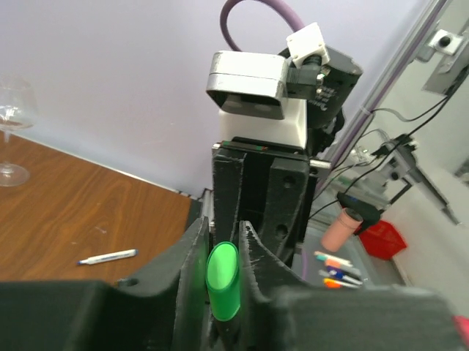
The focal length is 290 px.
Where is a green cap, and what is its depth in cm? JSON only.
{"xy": [222, 263], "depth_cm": 13.2}
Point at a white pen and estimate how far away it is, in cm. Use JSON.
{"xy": [133, 252], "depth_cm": 58.5}
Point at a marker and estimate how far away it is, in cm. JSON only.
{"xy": [321, 256], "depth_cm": 83.8}
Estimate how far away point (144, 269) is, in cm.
8.4
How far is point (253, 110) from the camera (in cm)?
17.0
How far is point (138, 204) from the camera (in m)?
0.722
